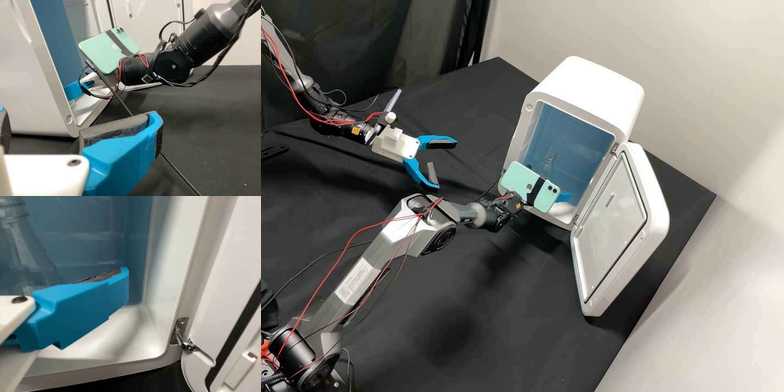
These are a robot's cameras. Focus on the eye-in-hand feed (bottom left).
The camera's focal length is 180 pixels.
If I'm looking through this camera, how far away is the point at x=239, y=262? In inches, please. About 4.1 inches.
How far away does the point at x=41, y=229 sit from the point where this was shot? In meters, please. About 0.281 meters.
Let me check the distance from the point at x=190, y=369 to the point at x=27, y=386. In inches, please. About 5.9 inches.
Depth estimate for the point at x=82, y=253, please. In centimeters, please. About 31.5 centimeters.
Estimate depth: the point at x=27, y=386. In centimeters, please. About 16.6 centimeters.
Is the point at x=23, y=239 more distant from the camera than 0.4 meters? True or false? False.
